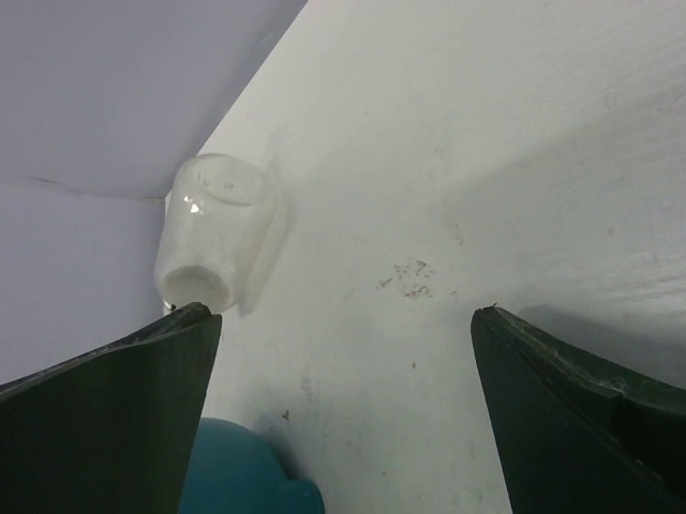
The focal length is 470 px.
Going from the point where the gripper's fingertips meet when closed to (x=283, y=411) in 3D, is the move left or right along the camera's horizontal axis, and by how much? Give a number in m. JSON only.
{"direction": "left", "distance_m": 0.041}

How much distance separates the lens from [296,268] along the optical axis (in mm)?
311

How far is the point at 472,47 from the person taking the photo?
18.1cm

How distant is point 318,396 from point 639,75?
0.724 ft

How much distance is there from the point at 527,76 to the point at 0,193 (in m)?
0.75

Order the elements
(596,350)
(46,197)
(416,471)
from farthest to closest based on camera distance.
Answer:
(46,197) > (416,471) > (596,350)

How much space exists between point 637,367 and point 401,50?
17.0cm

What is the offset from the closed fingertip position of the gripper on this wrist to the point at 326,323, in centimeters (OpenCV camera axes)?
(-1.0, 2.1, 12.2)

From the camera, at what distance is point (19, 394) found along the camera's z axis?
7.5cm

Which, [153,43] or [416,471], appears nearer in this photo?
[416,471]

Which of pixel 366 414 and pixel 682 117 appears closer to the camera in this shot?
pixel 682 117

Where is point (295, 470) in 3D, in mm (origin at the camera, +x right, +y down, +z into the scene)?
(-30, 136, 296)

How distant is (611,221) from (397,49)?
0.461 ft

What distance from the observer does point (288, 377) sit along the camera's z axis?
0.31 meters

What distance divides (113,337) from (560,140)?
0.72 metres

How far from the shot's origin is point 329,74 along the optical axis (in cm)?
28.4

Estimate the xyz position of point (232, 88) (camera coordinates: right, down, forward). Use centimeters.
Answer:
(-10.7, -16.3, 45.0)

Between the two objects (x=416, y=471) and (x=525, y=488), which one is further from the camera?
(x=416, y=471)

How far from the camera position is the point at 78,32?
36.4 centimetres

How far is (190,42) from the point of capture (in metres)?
0.38

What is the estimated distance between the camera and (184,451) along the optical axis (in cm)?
12.3

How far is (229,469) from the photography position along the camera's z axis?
0.25 metres

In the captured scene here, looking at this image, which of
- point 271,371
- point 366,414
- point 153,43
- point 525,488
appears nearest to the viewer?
point 525,488

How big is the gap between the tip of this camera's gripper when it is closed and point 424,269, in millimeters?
61

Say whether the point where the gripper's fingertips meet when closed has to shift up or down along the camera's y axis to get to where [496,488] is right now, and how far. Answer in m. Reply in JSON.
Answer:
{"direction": "down", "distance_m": 0.063}

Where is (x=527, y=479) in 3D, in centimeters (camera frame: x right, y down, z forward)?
(4.2, 5.1, 10.4)

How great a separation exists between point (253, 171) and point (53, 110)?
10.68 inches
